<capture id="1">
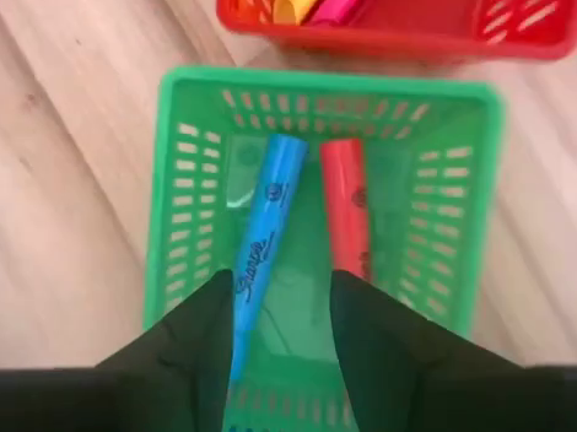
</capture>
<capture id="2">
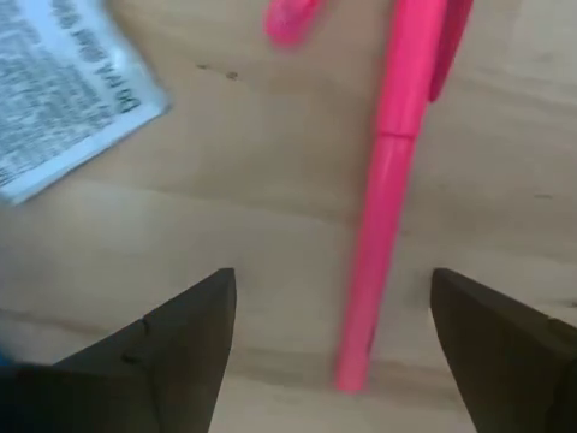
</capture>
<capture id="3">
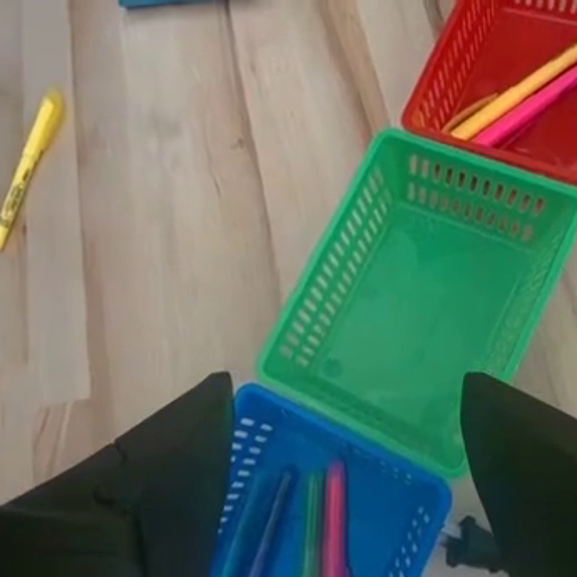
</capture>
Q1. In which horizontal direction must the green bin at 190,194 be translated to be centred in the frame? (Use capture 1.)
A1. right

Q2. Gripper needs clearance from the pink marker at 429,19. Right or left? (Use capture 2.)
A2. left

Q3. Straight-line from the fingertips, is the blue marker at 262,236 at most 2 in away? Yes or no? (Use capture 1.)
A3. no

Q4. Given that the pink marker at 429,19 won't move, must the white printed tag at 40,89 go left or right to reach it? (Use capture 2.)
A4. right

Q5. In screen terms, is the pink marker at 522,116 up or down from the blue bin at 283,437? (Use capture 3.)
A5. up

